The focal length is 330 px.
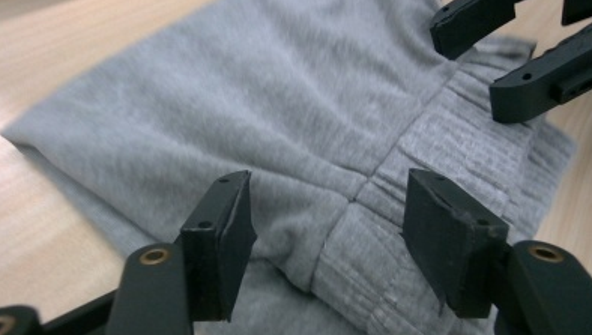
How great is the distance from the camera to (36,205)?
13.4 cm

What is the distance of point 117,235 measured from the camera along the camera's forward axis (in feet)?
0.360

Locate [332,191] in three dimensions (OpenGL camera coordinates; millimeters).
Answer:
(13, -8, -112)

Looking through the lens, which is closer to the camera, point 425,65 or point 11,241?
point 11,241

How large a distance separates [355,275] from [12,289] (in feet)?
0.390

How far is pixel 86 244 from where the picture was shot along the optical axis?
0.127 meters

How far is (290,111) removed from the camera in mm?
146

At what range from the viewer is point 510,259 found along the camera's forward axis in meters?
0.061

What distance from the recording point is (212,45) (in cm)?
17.1

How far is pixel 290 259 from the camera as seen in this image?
0.101 m

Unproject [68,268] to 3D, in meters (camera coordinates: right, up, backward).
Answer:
(-0.084, -0.037, -0.121)

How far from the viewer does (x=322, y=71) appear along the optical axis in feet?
0.542

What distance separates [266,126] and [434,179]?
0.072 meters

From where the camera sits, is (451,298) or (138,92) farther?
(138,92)

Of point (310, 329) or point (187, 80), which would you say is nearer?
point (310, 329)

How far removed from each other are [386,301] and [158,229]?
0.073 m

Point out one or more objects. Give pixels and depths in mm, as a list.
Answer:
- ribbed waistband (465, 152): 118 mm

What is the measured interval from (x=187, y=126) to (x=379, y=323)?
0.335 ft
